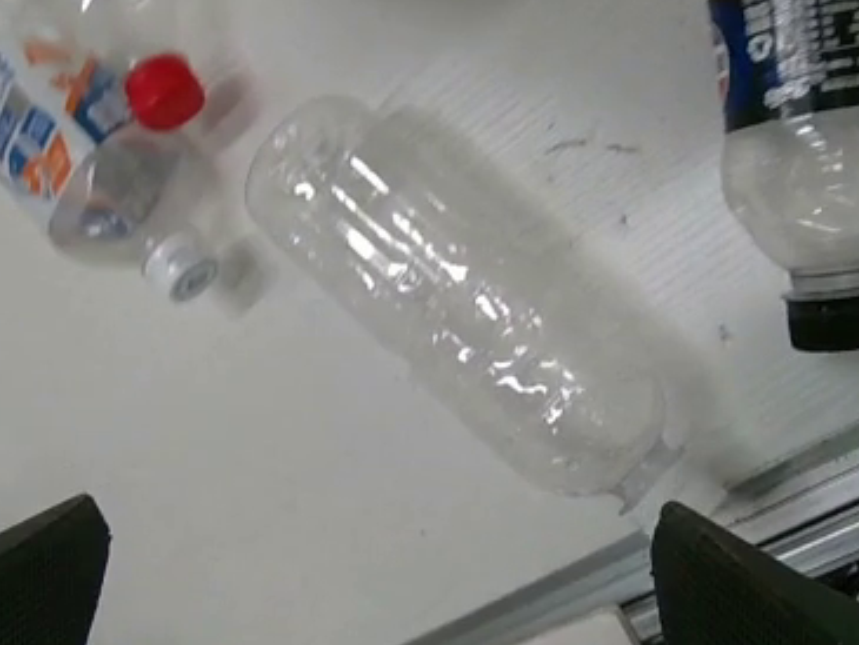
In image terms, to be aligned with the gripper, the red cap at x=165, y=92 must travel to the right.
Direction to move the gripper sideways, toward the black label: right.
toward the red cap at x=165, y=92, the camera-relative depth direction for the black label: farther
